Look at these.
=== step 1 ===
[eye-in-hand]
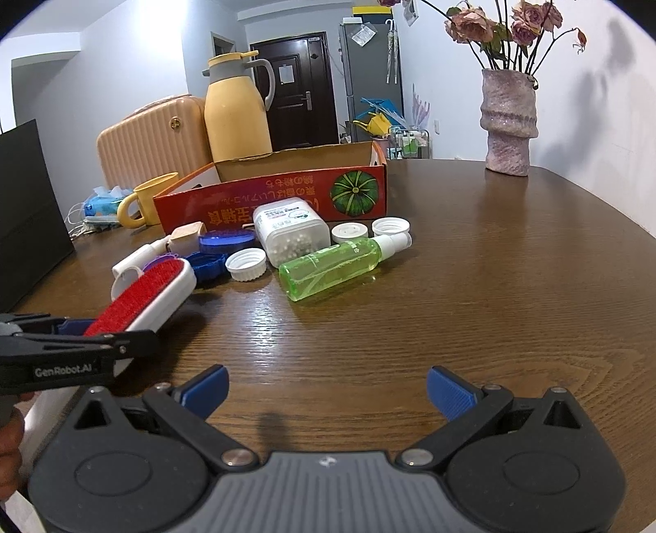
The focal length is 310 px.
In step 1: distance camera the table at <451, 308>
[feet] 0.7 ft.
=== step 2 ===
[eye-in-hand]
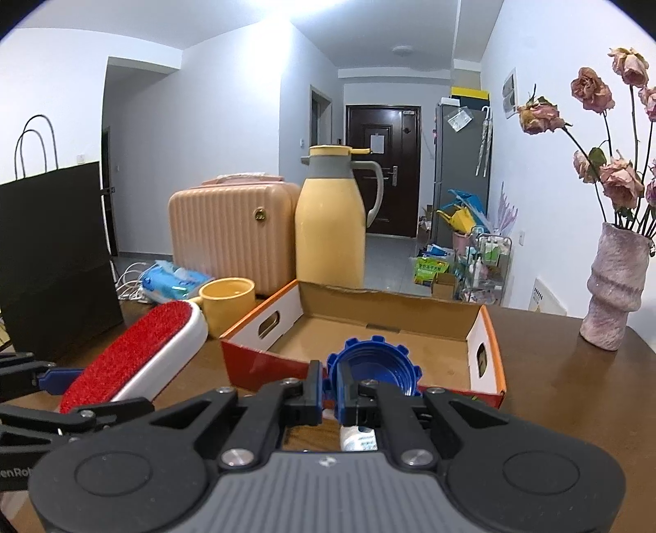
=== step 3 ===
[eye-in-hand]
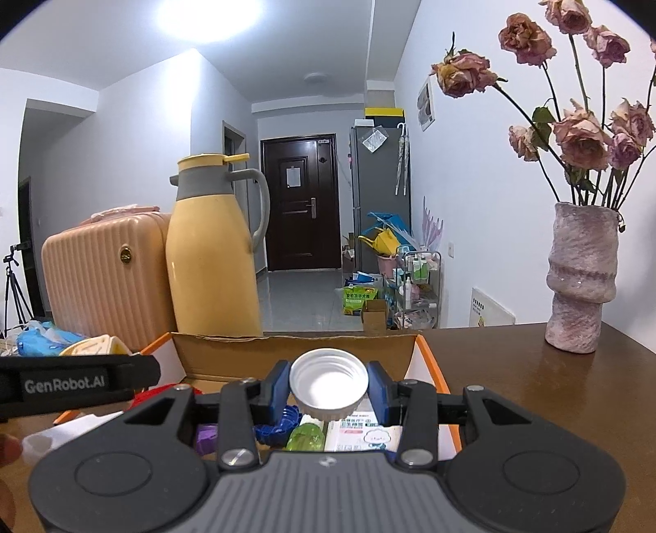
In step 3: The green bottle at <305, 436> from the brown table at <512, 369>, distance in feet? 1.0 ft.
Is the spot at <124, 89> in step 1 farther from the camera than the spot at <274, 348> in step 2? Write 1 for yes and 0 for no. 1
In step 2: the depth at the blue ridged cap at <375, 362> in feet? 0.5 ft.
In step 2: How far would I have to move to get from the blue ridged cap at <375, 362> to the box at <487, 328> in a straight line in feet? 1.0 ft.
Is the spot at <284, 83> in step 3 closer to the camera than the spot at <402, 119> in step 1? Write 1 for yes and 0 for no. 0
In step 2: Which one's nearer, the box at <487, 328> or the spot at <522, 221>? The box at <487, 328>.
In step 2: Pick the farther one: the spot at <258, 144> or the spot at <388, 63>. The spot at <388, 63>.
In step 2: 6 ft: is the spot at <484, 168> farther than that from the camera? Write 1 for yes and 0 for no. 1
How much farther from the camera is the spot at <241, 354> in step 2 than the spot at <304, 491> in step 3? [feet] 1.0 ft.
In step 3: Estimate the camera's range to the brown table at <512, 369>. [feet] 1.2 ft.
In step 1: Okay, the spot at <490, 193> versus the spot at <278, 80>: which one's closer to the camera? The spot at <490, 193>.
